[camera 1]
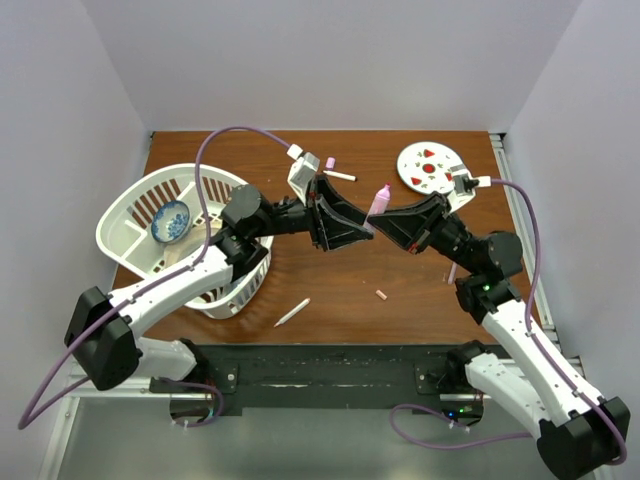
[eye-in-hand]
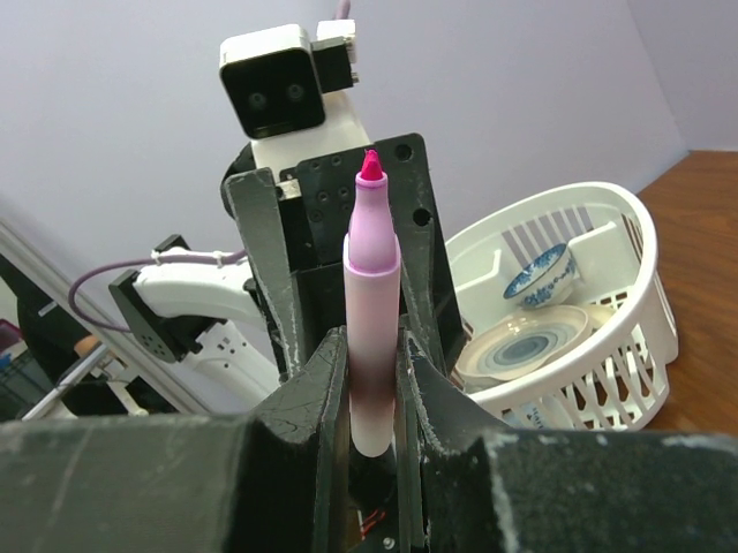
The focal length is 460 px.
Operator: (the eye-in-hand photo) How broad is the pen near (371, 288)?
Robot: 1.4 centimeters
